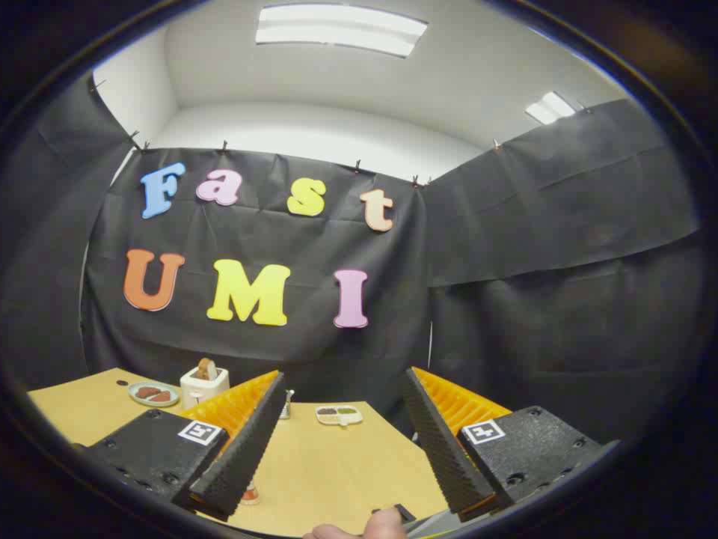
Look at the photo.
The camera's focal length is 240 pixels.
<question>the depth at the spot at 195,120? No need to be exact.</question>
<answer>Approx. 1.60 metres</answer>
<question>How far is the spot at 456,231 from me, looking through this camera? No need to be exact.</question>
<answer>Approx. 1.19 metres</answer>
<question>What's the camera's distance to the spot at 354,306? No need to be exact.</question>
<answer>Approx. 1.11 metres</answer>
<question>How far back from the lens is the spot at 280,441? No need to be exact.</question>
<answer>Approx. 0.49 metres</answer>
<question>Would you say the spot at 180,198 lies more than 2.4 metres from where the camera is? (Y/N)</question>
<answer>N</answer>
